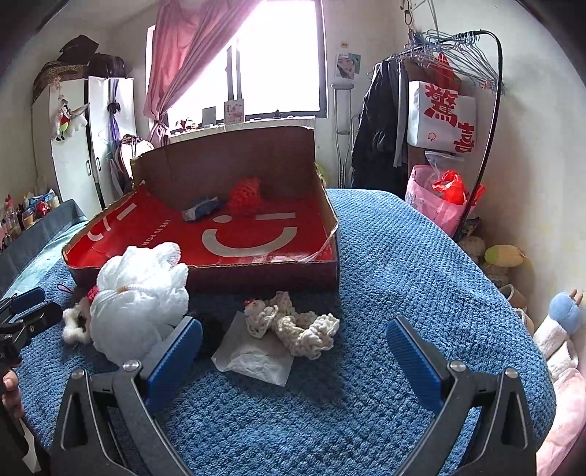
the blue blanket at (403,256) distance from the dark coat at (377,128) ... 100 cm
camera-to-blue blanket at (403,256) distance ... 25 cm
lens-to-dark coat at (377,128) distance ... 96 cm
farther from camera (the spot at pixel (214,342) vs the spot at pixel (282,284)) ... The spot at pixel (282,284)
the spot at pixel (401,353) camera depth ... 9 cm
lens-to-spot at pixel (387,188) distance ... 111 cm
the spot at pixel (203,99) compared to the spot at pixel (192,242), nearer ... The spot at pixel (192,242)
